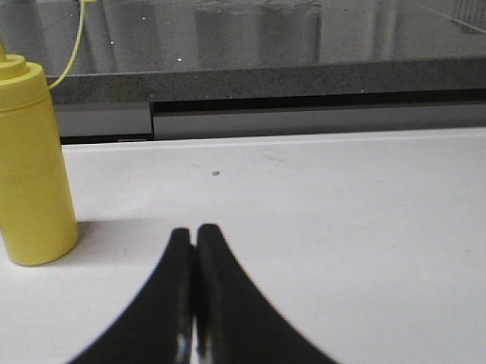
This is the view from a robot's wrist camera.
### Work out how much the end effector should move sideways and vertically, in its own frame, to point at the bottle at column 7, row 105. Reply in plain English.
Aligning the claw with the bottle at column 7, row 105 in the gripper frame takes 139 mm to the left and 27 mm down.

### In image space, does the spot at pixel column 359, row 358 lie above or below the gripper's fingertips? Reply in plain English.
The spot at pixel column 359, row 358 appears below the gripper's fingertips in the image.

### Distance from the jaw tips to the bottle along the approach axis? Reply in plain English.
Depth-wise, along the approach, the bottle lies in front of the fingers by 222 mm.

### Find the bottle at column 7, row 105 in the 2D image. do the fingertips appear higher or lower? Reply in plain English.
The fingertips are lower in the 2D image.

